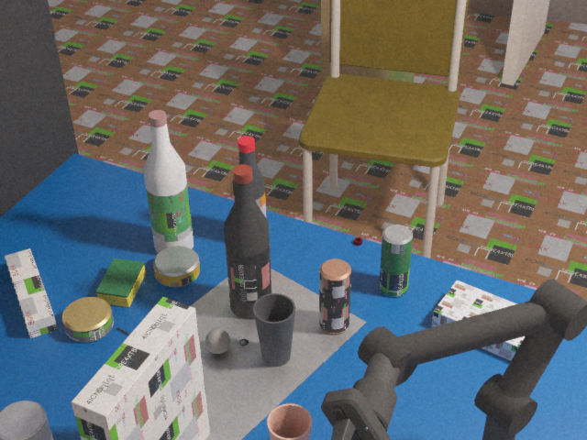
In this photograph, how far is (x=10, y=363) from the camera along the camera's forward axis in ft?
5.057

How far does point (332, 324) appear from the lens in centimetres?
156.0

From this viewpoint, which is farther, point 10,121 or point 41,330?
point 10,121

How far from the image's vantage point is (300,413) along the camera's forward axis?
1349 mm

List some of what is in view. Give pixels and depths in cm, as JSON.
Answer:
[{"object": "box", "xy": [149, 383], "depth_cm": 118.4}]

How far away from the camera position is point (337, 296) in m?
1.518

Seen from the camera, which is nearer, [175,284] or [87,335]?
[87,335]

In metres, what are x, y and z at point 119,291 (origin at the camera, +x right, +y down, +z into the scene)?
(-0.312, 0.129, 1.629)

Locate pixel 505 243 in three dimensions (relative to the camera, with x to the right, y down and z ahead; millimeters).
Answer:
(702, 77, 3000)

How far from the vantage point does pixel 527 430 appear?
1417 mm

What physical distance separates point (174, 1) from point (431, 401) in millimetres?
3366

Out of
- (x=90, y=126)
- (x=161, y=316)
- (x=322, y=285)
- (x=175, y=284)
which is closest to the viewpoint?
(x=161, y=316)

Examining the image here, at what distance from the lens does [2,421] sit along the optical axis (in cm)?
130.9

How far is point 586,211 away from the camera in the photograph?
10.247 ft

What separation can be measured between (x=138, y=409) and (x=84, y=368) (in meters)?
0.386

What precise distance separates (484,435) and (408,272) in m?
0.410

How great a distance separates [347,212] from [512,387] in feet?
6.385

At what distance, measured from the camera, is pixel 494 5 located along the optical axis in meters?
4.239
